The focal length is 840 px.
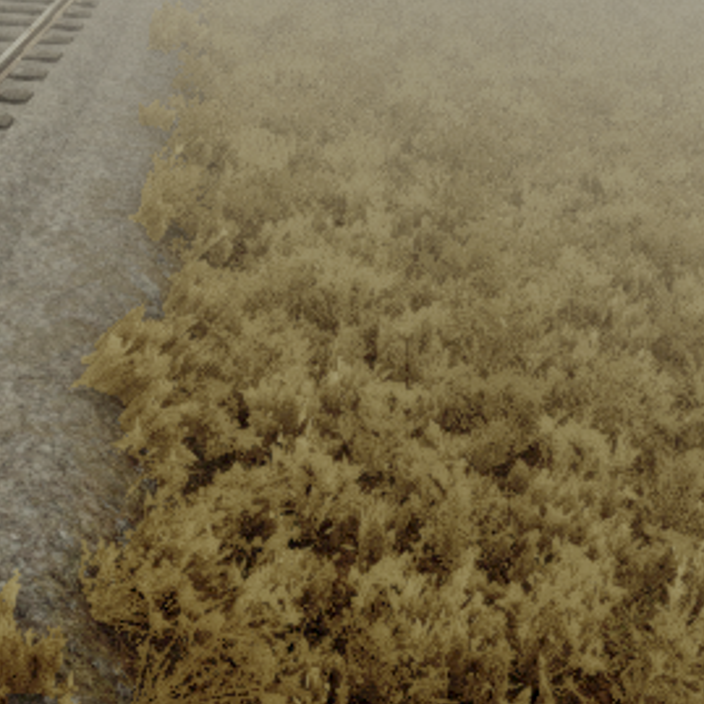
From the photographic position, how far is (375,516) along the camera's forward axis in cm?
467

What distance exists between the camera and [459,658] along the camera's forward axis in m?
3.99

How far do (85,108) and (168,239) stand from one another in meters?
3.27

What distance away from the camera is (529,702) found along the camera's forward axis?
13.5 feet

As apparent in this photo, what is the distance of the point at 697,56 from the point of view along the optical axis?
16379 millimetres

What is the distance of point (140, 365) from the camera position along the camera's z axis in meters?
4.91

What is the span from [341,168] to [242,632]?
6775 millimetres

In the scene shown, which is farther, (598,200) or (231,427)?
(598,200)

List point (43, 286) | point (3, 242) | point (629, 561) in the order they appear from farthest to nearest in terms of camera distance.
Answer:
point (3, 242) → point (43, 286) → point (629, 561)

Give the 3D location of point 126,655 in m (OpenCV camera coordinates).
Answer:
(-1.02, 1.37, 3.59)

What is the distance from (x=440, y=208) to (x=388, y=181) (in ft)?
3.66

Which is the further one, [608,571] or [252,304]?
[252,304]

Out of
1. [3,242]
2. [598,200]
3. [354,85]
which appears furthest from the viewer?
[354,85]

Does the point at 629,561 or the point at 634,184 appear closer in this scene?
the point at 629,561

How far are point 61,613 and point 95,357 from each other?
6.47ft

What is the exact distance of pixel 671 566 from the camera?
4.85m

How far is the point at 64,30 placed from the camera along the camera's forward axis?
484 inches

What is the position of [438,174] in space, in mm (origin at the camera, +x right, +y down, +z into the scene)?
(866, -1922, 9501)

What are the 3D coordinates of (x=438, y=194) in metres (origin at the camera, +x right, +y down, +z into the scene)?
(0.78, -1.53, 8.59)

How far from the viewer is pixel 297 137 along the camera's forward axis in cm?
1016

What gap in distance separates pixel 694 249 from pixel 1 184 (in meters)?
6.23

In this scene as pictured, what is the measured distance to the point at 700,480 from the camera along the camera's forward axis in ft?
16.4

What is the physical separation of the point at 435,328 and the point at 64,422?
2.93 m
